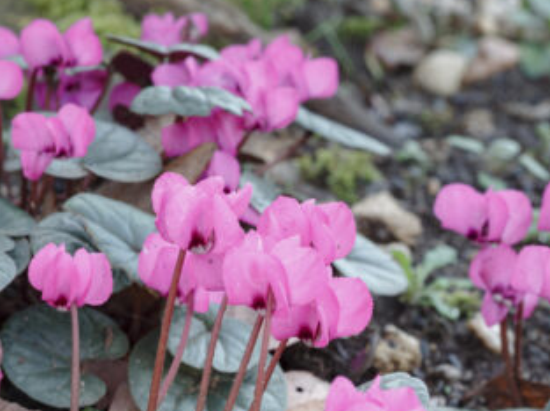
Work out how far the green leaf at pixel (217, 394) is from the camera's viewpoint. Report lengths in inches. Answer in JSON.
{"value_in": 15.1}
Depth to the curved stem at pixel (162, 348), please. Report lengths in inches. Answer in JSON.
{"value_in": 12.4}
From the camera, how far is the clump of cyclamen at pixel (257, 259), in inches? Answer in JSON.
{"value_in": 11.3}
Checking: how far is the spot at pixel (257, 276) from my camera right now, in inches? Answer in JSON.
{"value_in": 11.4}
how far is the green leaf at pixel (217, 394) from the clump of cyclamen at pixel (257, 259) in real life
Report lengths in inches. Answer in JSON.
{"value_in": 4.1}
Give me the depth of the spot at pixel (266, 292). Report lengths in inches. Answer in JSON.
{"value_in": 11.5}
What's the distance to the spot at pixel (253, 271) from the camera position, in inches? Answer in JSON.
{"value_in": 11.4}
